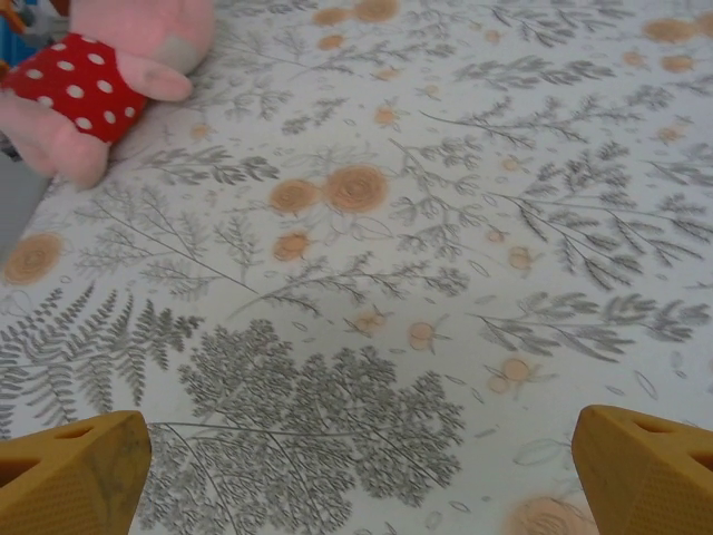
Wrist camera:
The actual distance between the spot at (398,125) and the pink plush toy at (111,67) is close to 203 mm.
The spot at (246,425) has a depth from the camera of 211 mm.
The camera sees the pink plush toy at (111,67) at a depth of 302 mm.
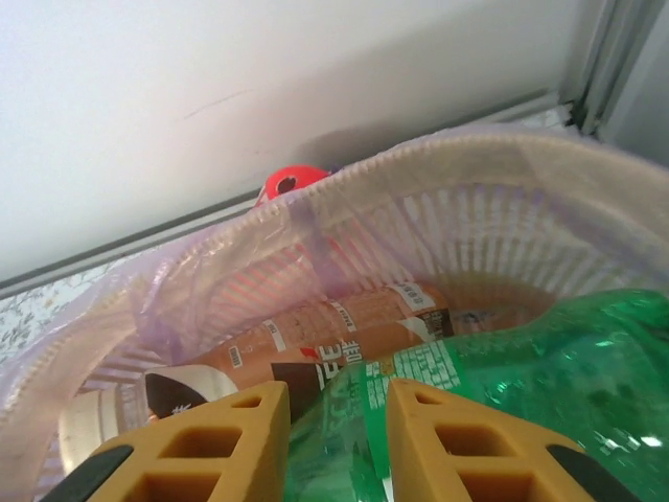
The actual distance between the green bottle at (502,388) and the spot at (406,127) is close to 433 mm.
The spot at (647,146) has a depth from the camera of 423 mm.
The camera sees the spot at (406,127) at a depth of 512 mm.
